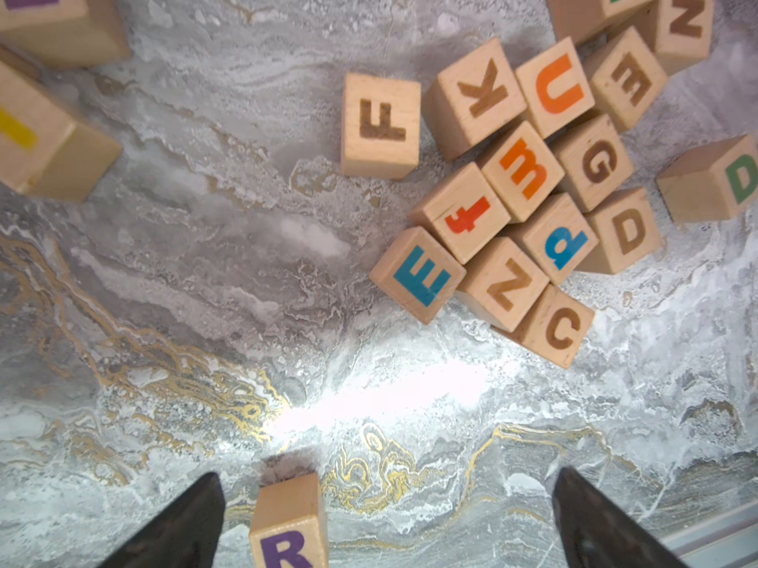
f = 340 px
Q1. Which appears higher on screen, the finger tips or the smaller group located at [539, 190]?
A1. the smaller group located at [539, 190]

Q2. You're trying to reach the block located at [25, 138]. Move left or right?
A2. left

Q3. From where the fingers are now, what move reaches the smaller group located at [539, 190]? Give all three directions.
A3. 6.6 cm right / 5.9 cm up / 9.0 cm forward

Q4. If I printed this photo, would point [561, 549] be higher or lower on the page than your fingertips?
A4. lower

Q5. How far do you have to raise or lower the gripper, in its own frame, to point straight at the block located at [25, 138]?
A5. 8.1 cm up

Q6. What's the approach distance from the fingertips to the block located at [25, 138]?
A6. 5.7 cm

